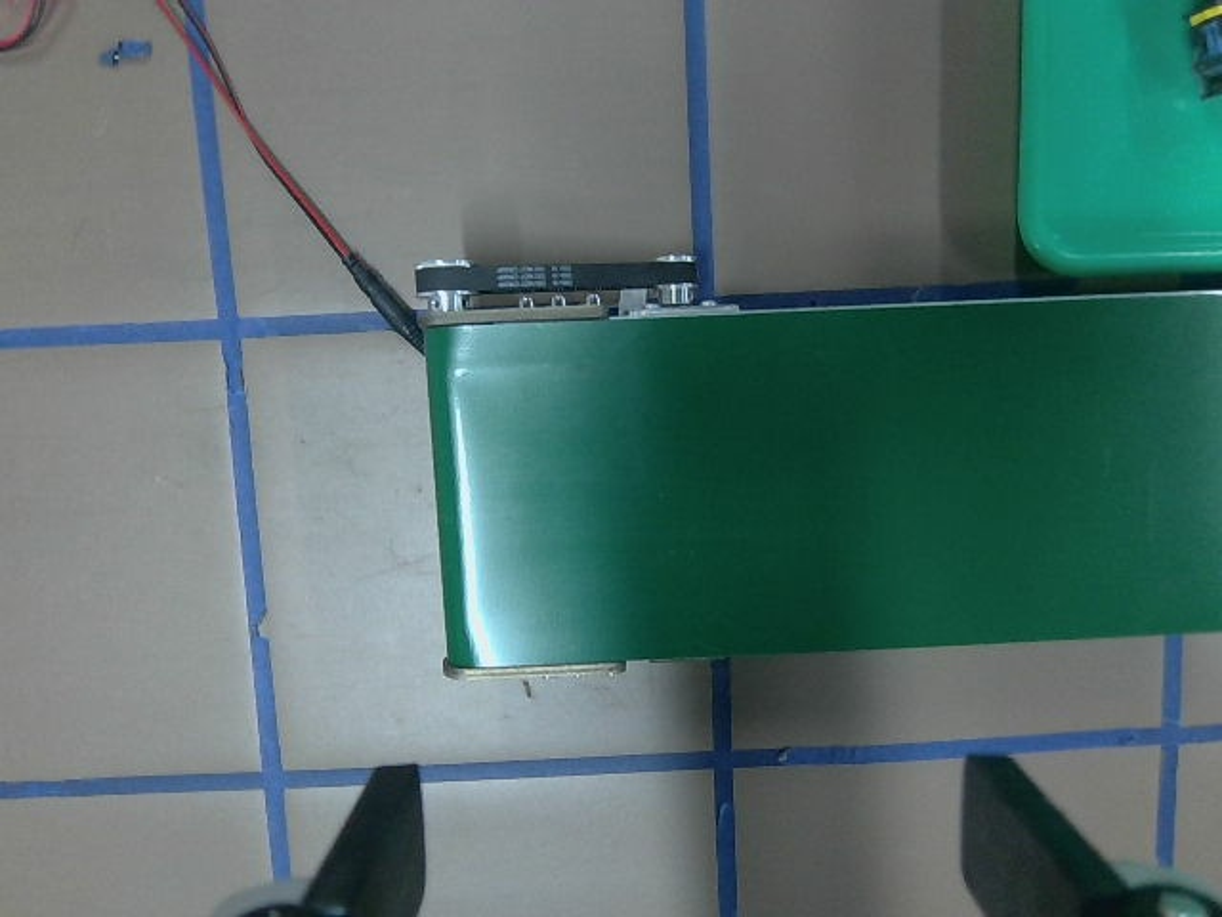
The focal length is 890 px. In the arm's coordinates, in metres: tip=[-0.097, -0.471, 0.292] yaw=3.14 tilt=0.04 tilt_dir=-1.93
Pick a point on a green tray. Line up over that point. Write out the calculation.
Green tray: at (1121, 134)
Going straight down, the gripper lands at: (642, 556)
Offset right in the image ≈ 0.239 m
Offset up in the image ≈ 0.190 m
Image right, in the arm's axes = (cos(yaw), sin(yaw)) = (cos(3.14), sin(3.14)) = (-1.000, 0.002)
Image up, in the arm's axes = (-sin(yaw), cos(yaw)) = (-0.002, -1.000)
Move = offset right · image right + offset up · image up = 0.239 · (-1.000, 0.002) + 0.190 · (-0.002, -1.000) = (-0.239, -0.190) m
New position = tip + move = (-0.097, -0.471) + (-0.239, -0.190) = (-0.336, -0.661) m
Length of the move = √((-0.239)² + (-0.190)²) = 0.305 m
Lined up before the move (within 0.02 m)? 0.305 ≥ 0.02, so no
